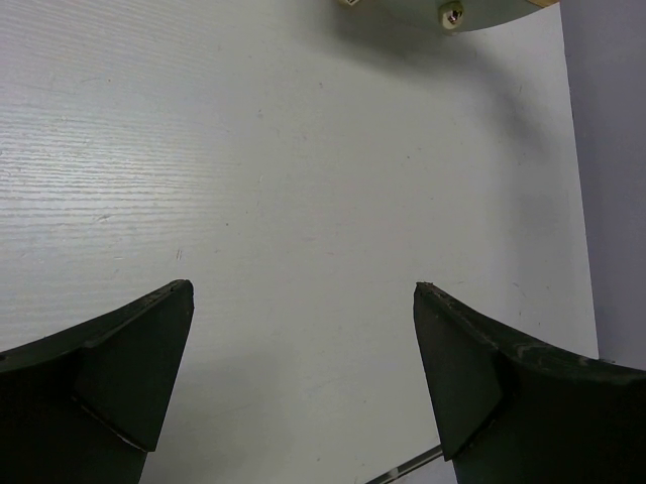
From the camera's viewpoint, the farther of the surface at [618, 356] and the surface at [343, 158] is the surface at [618, 356].
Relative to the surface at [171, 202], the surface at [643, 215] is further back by 355 millimeters.
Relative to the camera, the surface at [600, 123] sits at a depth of 650 millimeters.
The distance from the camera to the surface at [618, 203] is 635 millimeters.
